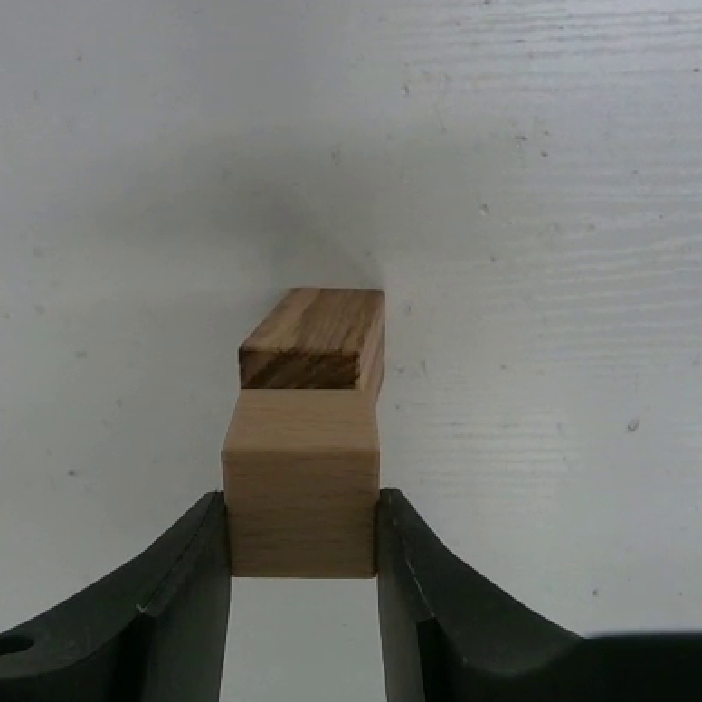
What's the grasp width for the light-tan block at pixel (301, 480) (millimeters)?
Approximately 30 millimeters.
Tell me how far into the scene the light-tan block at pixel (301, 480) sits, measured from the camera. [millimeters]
138 millimeters from the camera.
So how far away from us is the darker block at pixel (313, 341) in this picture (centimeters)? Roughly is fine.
The camera is 17 centimeters from the darker block at pixel (313, 341).
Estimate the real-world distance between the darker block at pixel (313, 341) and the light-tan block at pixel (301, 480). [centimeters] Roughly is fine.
Just about 5 centimeters.
